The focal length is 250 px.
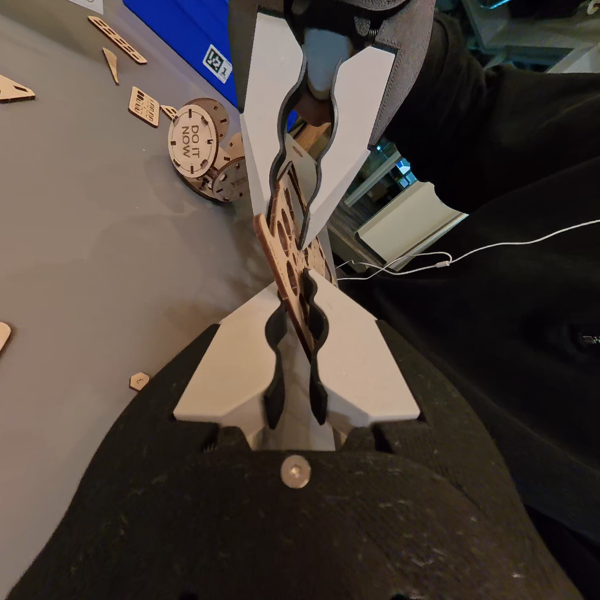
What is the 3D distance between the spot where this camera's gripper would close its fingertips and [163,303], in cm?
8.5

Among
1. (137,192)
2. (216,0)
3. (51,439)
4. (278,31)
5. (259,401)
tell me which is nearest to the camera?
(259,401)

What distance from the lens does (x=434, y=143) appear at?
313 millimetres

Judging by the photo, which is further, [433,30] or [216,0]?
[216,0]

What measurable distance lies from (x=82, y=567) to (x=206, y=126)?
240mm

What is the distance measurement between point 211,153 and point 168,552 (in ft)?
0.755

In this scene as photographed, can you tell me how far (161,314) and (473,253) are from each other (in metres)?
0.295

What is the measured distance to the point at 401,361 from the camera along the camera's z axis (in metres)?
0.080

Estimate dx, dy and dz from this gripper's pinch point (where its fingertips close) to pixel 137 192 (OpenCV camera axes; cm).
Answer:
(-12.1, -6.5, 3.4)

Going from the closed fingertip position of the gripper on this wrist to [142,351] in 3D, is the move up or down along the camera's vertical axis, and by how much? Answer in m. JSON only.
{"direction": "down", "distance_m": 0.041}

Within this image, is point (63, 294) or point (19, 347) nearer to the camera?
point (19, 347)

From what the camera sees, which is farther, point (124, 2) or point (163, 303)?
point (124, 2)

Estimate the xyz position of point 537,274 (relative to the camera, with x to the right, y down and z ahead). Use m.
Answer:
(0.207, -0.022, 0.220)

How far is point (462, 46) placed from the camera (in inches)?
9.95

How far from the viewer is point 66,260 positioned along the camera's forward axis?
129mm

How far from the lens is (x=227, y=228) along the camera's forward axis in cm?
24.2

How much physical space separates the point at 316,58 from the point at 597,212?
0.847ft

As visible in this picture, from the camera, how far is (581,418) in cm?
18.2

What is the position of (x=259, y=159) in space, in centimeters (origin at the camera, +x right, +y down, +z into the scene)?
(-2.2, -7.4, 13.3)

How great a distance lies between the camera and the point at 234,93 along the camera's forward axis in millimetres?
445

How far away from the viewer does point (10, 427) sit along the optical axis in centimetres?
8.8

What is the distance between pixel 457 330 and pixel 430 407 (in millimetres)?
225

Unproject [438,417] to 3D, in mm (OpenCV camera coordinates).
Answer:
(35, 30, 64)

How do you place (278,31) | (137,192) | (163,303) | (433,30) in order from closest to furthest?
(278,31) → (163,303) → (137,192) → (433,30)

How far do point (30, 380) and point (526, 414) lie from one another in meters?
0.308

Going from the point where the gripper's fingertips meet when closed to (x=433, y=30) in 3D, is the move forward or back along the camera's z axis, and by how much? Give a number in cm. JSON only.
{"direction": "forward", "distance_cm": 7.7}

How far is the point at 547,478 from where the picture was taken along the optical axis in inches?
7.01
